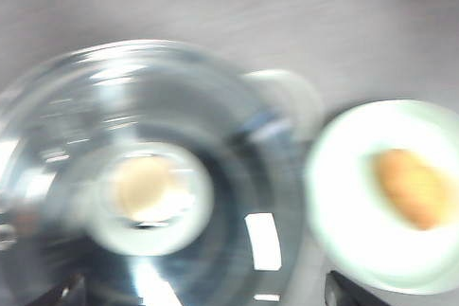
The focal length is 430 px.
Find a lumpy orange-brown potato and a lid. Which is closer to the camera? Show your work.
Lumpy orange-brown potato: at (422, 193), depth ≈ 41.8 cm
Lid: at (126, 167), depth ≈ 24.3 cm
Depths: 24.3 < 41.8
Closer to the camera: lid
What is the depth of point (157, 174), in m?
0.245
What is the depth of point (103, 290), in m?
0.381
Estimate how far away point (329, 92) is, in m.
0.497
